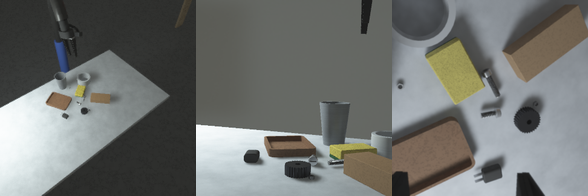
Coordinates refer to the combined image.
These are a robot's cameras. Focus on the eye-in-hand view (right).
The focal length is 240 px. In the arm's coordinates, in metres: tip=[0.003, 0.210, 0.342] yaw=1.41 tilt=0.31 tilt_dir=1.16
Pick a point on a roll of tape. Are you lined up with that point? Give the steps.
Roll of tape: at (418, 40)
Where the gripper would land: (423, 58)
Error right in the picture: about -0.006 m
Error up in the picture: about 0.032 m
Picture right, in the arm's axes = (cos(yaw), sin(yaw)) = (cos(1.41), sin(1.41)) = (0.160, 0.987)
Picture up, in the arm's axes = (-sin(yaw), cos(yaw)) = (-0.987, 0.160)
Move = error right * picture right + error up * picture up = -0.006 * (0.160, 0.987) + 0.032 * (-0.987, 0.160) = (-0.033, -0.001) m
Goal = tip + move = (0.003, 0.210) + (-0.033, -0.001) = (-0.030, 0.209) m
Distance to move = sqrt((-0.033)^2 + (-0.001)^2) = 0.033 m
Lined up (within 0.02 m)? 0.033 >= 0.02, so no
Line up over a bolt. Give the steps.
Bolt: at (491, 81)
Where the gripper would land: (423, 58)
Error right in the picture: about 0.104 m
Error up in the picture: about -0.042 m
Picture right, in the arm's axes = (cos(yaw), sin(yaw)) = (cos(1.41), sin(1.41)) = (0.160, 0.987)
Picture up, in the arm's axes = (-sin(yaw), cos(yaw)) = (-0.987, 0.160)
Move = error right * picture right + error up * picture up = 0.104 * (0.160, 0.987) + (-0.042) * (-0.987, 0.160) = (0.058, 0.096) m
Goal = tip + move = (0.003, 0.210) + (0.058, 0.096) = (0.061, 0.306) m
Distance to move = sqrt(0.058^2 + 0.096^2) = 0.112 m
Lined up already (within 0.02 m)? 0.112 >= 0.02, so no
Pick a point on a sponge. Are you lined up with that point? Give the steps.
Sponge: at (455, 70)
Where the gripper would land: (423, 58)
Error right in the picture: about 0.044 m
Error up in the picture: about -0.015 m
Picture right, in the arm's axes = (cos(yaw), sin(yaw)) = (cos(1.41), sin(1.41)) = (0.160, 0.987)
Picture up, in the arm's axes = (-sin(yaw), cos(yaw)) = (-0.987, 0.160)
Move = error right * picture right + error up * picture up = 0.044 * (0.160, 0.987) + (-0.015) * (-0.987, 0.160) = (0.022, 0.041) m
Goal = tip + move = (0.003, 0.210) + (0.022, 0.041) = (0.025, 0.251) m
Distance to move = sqrt(0.022^2 + 0.041^2) = 0.047 m
Lined up (within 0.02 m)? 0.047 >= 0.02, so no
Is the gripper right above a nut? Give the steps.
Nut: at (399, 88)
Where the gripper would land: (423, 58)
Error right in the picture: about -0.039 m
Error up in the picture: about -0.043 m
Picture right, in the arm's axes = (cos(yaw), sin(yaw)) = (cos(1.41), sin(1.41)) = (0.160, 0.987)
Picture up, in the arm's axes = (-sin(yaw), cos(yaw)) = (-0.987, 0.160)
Move = error right * picture right + error up * picture up = -0.039 * (0.160, 0.987) + (-0.043) * (-0.987, 0.160) = (0.036, -0.045) m
Goal = tip + move = (0.003, 0.210) + (0.036, -0.045) = (0.039, 0.165) m
Distance to move = sqrt(0.036^2 + (-0.045)^2) = 0.058 m
Lined up (within 0.02 m)? 0.058 >= 0.02, so no
